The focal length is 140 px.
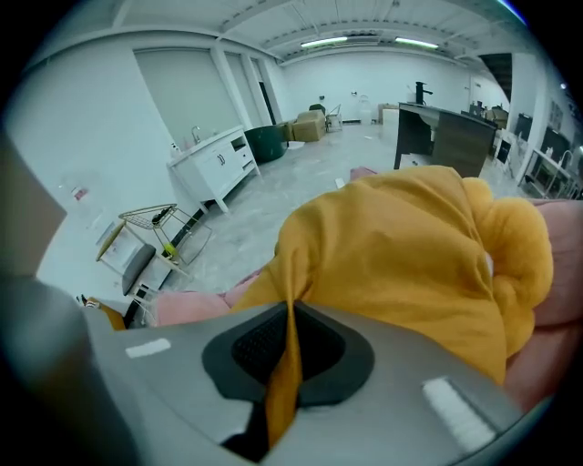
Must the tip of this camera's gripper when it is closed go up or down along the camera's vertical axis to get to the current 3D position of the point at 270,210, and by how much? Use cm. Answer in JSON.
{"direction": "up", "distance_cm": 27.9}

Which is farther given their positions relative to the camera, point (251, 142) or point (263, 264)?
point (251, 142)

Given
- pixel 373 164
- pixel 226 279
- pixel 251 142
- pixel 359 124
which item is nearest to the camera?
pixel 226 279

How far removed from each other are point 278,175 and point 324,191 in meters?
0.90

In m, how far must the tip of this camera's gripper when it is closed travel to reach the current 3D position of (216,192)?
1.64

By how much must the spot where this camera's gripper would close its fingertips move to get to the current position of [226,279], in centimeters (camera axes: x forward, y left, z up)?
(81.1, 45.5, -28.5)

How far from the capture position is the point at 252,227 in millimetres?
1236

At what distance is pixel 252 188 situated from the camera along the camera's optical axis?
1826 mm

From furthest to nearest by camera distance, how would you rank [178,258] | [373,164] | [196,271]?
[373,164] → [178,258] → [196,271]

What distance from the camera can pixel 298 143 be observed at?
2.86 metres

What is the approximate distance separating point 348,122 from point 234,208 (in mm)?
5272

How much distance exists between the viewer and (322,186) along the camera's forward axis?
1.41 m

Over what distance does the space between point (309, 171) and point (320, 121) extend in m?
2.19

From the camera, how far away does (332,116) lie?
10.554ft

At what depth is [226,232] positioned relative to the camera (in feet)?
4.28

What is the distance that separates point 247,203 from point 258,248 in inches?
30.62

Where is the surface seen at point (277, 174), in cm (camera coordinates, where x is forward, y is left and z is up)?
(196.2, 19.2, 88.8)

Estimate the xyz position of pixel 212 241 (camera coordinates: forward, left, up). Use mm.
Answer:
(1268, 775, -83)

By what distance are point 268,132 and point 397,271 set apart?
2703 mm

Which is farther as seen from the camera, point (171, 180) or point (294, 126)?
point (294, 126)

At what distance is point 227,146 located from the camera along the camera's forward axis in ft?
4.78

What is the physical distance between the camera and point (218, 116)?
1.84 metres

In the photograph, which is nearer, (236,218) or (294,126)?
(236,218)

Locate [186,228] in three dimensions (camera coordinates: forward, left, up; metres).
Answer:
(1.539, 1.349, 0.058)

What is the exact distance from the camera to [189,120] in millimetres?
1387

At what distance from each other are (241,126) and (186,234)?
169.3 centimetres

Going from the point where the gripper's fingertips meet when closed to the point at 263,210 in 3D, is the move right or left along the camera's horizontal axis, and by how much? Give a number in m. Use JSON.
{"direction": "left", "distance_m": 0.264}
